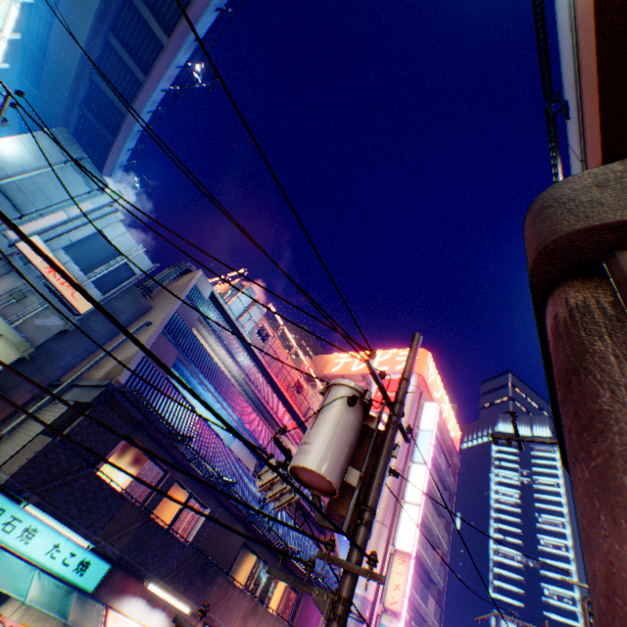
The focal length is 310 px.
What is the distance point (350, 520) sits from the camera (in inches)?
195

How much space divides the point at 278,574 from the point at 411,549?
24.0 metres

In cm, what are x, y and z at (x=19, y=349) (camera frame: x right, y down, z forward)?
(-937, 114, 998)

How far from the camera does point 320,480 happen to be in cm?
448

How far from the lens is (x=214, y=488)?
377 centimetres

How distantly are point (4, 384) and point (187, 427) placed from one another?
268 inches

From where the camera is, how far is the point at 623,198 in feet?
9.36

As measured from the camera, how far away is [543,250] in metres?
3.10

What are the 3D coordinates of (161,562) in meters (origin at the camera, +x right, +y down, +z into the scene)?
(-4.76, 7.79, 9.80)

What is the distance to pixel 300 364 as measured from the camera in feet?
134

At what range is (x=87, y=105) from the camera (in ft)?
83.3

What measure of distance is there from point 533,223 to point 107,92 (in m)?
31.2

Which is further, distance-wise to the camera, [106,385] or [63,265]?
[63,265]

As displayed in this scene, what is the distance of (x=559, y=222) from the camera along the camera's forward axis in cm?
310

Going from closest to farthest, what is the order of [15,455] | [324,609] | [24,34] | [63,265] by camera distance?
[324,609]
[15,455]
[63,265]
[24,34]

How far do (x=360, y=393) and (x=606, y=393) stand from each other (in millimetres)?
3459

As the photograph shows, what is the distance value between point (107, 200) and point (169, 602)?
14874 millimetres

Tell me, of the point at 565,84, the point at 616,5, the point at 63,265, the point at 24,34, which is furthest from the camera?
the point at 24,34

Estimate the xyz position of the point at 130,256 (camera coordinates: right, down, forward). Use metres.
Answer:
(-7.64, -2.40, 13.12)

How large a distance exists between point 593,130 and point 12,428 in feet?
48.8

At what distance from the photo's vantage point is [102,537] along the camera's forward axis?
8672 millimetres

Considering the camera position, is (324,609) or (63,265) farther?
(63,265)

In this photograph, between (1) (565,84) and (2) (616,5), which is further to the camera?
(1) (565,84)
